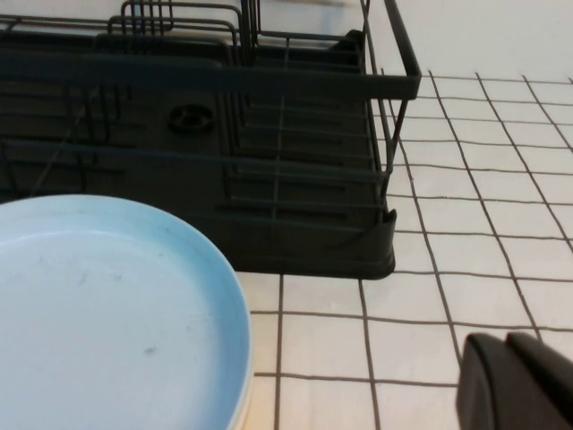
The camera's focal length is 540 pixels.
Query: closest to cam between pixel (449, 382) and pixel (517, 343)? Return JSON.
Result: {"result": "pixel (517, 343)"}
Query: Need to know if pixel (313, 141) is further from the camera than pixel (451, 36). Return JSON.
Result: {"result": false}
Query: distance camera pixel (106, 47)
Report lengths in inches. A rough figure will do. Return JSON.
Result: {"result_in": 20}
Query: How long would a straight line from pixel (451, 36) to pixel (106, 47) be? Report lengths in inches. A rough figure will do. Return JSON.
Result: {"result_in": 12}
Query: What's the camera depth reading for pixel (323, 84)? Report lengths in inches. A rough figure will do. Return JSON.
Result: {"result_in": 10}
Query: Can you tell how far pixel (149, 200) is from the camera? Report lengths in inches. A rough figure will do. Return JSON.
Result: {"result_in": 14}
